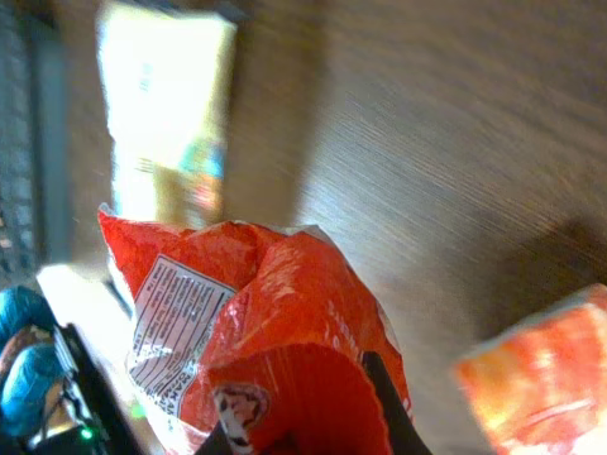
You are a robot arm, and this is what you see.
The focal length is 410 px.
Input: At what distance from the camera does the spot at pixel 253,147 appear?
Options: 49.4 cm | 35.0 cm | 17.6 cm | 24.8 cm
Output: 24.8 cm
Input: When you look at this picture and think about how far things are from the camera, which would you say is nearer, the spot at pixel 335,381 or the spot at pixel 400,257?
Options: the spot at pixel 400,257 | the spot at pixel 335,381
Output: the spot at pixel 335,381
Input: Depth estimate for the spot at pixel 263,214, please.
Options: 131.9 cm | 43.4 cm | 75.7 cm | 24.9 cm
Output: 24.9 cm
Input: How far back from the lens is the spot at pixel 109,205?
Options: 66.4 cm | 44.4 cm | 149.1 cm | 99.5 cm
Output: 44.4 cm
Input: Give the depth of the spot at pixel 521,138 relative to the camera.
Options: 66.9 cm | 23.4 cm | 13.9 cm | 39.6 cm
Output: 13.9 cm
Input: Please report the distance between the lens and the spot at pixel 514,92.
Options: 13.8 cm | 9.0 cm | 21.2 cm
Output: 13.8 cm
